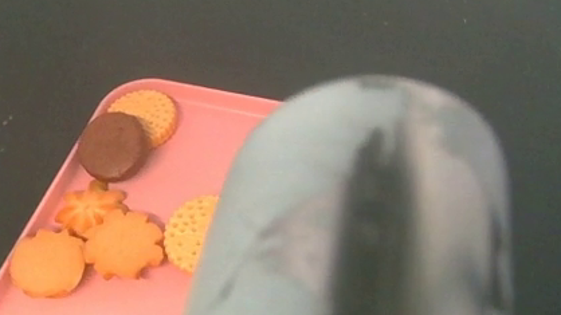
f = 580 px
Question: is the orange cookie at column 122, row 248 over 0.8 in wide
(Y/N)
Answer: Y.

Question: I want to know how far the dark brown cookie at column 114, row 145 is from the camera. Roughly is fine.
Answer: 14 in.

